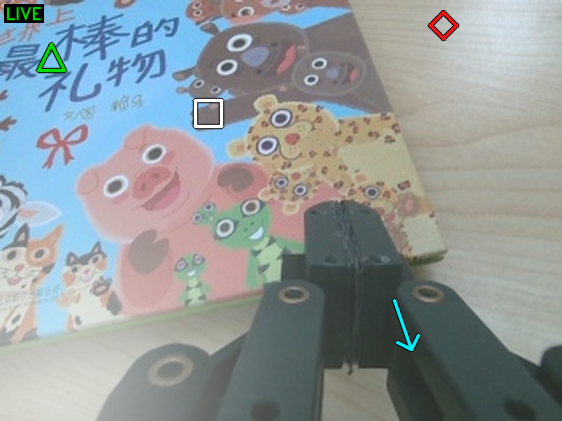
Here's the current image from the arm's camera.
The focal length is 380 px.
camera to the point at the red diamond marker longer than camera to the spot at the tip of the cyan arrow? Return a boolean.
true
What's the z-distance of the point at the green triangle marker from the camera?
I'd say 19.8 centimeters.
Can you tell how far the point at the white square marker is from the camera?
The depth is 15.5 centimeters.
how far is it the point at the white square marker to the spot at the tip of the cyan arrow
Approximately 12.3 centimeters.
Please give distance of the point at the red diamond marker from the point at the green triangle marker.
Approximately 19.6 centimeters.
